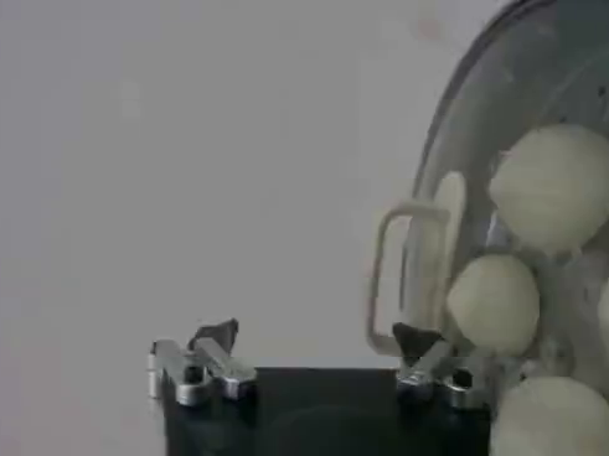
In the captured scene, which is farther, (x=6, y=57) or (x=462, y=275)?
(x=6, y=57)

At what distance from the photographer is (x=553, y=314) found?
267 millimetres

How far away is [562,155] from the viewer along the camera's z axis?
230 mm

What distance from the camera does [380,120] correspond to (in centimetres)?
59.1

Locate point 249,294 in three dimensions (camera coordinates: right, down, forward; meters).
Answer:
(-0.077, 0.093, 0.576)

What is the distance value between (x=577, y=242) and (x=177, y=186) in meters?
0.48

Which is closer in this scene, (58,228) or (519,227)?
(519,227)

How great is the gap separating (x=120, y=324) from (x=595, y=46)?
587mm

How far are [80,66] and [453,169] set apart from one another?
0.53 meters

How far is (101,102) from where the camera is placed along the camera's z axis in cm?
57.0

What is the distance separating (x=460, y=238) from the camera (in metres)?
0.34

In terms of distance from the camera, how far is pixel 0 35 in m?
0.56

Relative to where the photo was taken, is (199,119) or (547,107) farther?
(199,119)

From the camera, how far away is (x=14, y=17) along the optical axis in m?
0.56

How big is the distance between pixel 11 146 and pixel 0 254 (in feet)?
0.50

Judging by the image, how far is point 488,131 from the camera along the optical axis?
302 mm

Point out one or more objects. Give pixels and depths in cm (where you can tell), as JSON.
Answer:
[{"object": "white handle", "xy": [376, 275]}, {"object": "buns", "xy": [553, 186], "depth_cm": 23.1}, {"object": "lid", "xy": [597, 186], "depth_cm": 22.4}]

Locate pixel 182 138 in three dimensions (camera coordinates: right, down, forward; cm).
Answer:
(-17.3, -12.8, 57.8)
